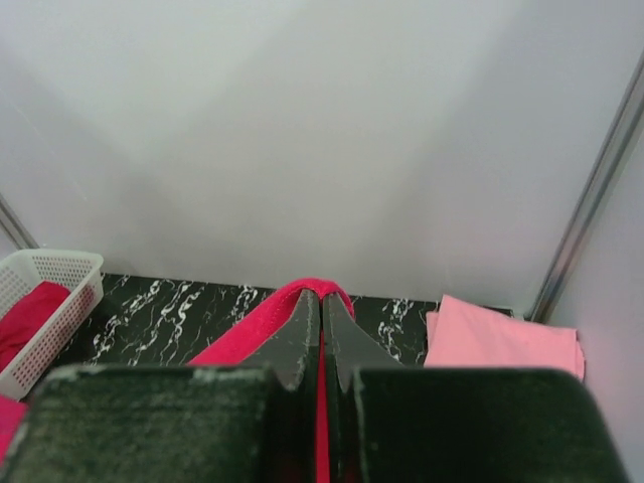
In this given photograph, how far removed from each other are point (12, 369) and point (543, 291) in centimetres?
100.4

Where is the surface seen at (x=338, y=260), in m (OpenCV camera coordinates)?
(0.027, 0.030, 0.841)

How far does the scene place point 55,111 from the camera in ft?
2.303

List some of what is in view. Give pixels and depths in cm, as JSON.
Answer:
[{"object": "pink t-shirt", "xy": [503, 347], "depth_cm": 69.7}]

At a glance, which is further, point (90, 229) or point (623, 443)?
point (90, 229)

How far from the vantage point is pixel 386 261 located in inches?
32.21

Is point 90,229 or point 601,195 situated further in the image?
point 90,229

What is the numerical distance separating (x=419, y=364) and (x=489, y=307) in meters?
0.224

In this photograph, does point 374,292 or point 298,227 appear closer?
point 298,227

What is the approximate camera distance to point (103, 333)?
86.3 centimetres

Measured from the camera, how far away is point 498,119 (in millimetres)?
586

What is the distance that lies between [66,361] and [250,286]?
0.409m

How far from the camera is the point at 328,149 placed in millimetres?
668

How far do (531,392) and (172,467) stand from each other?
0.029m

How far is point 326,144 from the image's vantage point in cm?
66.1

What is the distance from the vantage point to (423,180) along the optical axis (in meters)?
0.678

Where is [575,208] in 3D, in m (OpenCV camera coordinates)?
(0.424, -0.063, 0.664)

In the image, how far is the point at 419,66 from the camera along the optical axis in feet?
1.827
